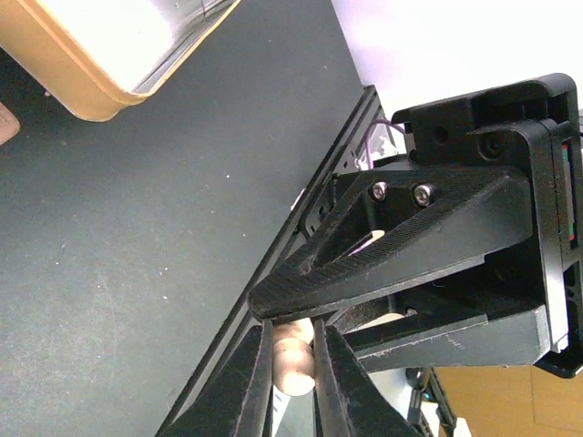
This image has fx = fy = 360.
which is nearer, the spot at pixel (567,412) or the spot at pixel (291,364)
The spot at pixel (291,364).

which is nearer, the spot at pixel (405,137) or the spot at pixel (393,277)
The spot at pixel (393,277).

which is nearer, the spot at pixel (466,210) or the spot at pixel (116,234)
The spot at pixel (466,210).

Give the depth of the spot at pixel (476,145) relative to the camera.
10.7 centimeters.

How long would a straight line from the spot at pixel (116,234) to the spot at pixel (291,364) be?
21.2 centimeters.

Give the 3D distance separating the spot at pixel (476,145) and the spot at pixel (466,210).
2.7 centimeters.

